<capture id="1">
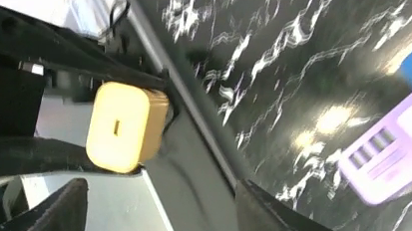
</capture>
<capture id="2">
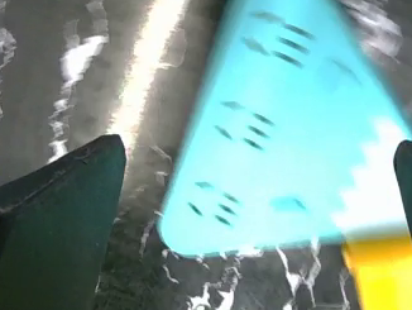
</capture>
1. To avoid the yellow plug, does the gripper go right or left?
Left
